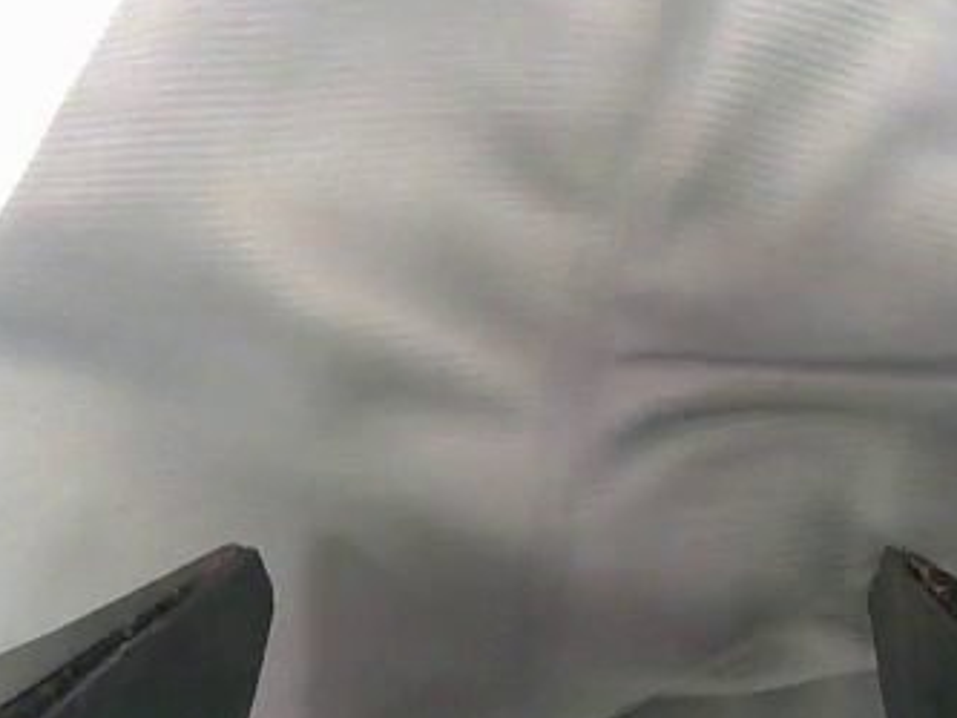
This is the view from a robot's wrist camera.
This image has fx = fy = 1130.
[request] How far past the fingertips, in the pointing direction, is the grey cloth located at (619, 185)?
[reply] Roughly 0.05 m.
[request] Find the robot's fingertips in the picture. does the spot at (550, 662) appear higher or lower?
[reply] Lower.
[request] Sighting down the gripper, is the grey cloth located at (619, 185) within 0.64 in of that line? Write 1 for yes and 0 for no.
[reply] 0
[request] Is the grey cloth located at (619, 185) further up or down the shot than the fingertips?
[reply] Up.
